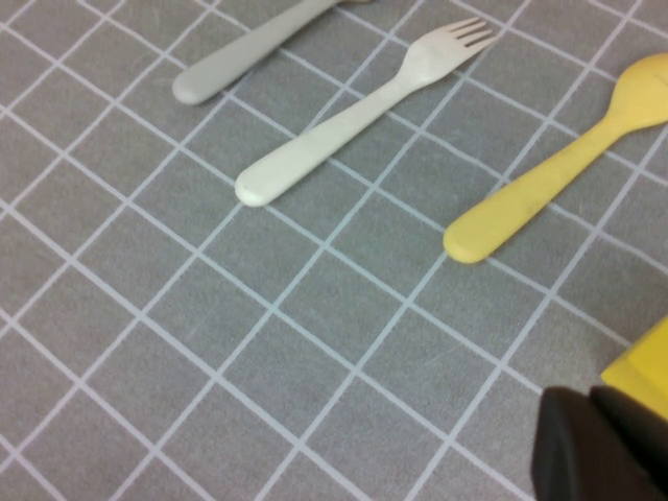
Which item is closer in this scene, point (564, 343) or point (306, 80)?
point (564, 343)

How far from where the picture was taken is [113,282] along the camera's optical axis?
302 mm

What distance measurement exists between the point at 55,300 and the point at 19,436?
0.207 feet

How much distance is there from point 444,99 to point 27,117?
0.222 m

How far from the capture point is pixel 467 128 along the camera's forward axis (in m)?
0.315

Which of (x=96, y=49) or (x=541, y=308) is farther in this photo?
(x=96, y=49)

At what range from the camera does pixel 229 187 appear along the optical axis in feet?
1.036

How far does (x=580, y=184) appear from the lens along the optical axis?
298 mm

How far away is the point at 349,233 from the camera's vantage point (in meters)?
0.300

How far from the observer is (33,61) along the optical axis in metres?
0.359

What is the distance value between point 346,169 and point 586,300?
0.414ft

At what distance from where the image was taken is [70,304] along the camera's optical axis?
0.300 m

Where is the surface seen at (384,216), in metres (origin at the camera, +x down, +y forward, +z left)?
(-0.023, 0.302, -0.025)

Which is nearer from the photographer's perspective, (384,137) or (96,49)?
(384,137)

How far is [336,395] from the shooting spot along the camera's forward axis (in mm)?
272

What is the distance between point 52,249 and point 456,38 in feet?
0.753

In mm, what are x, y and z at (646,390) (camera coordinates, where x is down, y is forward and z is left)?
(46, 236, -116)

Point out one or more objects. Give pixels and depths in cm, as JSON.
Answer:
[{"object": "white fork", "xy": [343, 121], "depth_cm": 31.6}, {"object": "spoon", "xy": [553, 176], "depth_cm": 29.5}]
